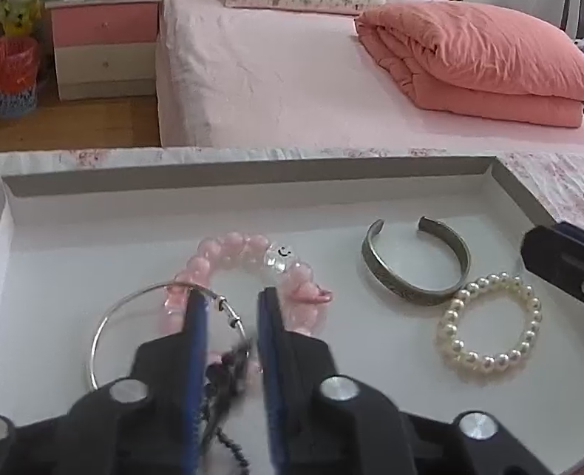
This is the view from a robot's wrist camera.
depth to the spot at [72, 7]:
56.0 inches
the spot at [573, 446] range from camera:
7.1 inches
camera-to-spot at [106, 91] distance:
67.3 inches
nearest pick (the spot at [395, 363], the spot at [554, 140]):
the spot at [395, 363]
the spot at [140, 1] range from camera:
58.5 inches
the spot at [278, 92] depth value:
41.6 inches
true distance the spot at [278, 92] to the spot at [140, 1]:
34.5 inches
